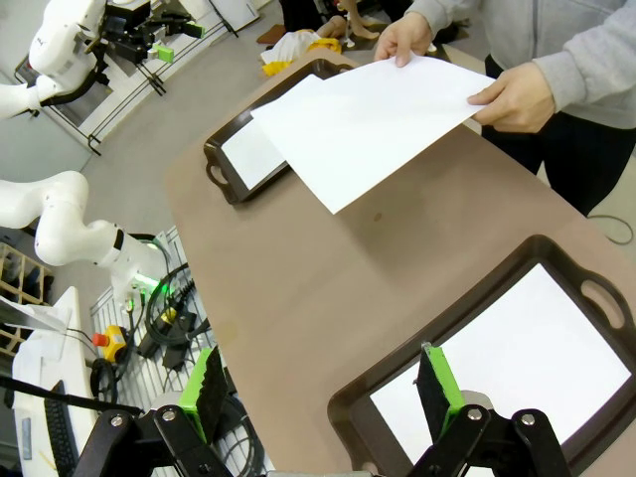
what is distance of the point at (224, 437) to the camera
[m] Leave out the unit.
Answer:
0.668
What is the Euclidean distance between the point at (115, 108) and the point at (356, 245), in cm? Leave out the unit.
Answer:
425.9
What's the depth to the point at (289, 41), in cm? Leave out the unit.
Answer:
233.2
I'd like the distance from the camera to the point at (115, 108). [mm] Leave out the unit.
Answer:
3584
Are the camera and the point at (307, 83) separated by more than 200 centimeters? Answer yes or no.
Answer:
No.
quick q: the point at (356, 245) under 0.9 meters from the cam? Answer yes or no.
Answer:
Yes.
